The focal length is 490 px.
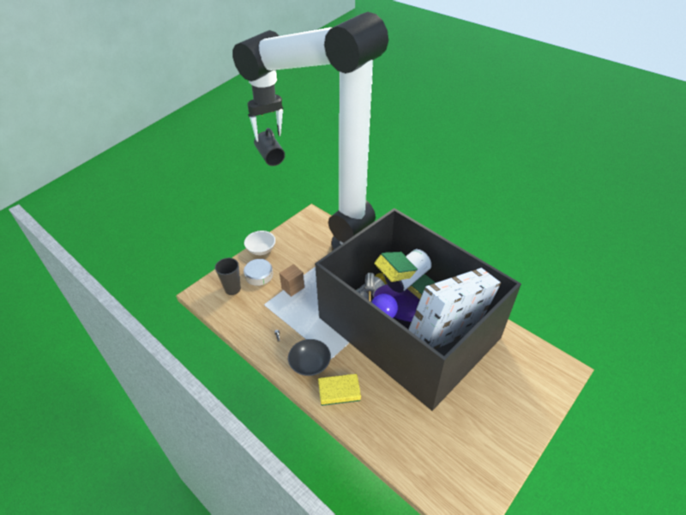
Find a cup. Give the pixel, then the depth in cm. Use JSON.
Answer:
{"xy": [231, 279], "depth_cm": 138.4}

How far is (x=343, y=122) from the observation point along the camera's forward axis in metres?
1.217

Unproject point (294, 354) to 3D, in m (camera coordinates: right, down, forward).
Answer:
(-0.126, 0.253, 1.271)

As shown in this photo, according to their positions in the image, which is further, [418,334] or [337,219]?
[337,219]

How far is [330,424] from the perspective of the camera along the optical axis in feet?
3.789

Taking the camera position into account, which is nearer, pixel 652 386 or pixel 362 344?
pixel 362 344

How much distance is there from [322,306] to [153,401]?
472mm

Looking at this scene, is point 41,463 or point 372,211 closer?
point 372,211

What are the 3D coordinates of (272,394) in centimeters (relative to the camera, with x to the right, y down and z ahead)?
(-32.3, 62.5, 224.0)

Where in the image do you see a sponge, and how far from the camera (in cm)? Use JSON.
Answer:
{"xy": [339, 390], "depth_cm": 119.1}

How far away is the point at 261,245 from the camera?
1.580 metres

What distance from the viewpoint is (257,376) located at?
230.7 cm

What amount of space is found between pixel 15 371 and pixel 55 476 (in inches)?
24.88

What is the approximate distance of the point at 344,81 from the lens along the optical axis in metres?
1.139

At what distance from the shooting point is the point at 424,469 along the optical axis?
3.537 feet

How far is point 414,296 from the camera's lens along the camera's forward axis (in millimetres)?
1353

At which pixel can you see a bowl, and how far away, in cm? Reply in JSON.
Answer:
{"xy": [309, 357], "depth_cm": 127.9}

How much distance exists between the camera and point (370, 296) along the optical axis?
4.297 ft

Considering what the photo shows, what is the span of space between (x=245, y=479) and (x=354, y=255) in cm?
68.4

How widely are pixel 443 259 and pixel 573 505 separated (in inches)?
50.09

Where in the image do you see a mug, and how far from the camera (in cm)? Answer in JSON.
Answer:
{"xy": [267, 145], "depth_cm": 150.8}
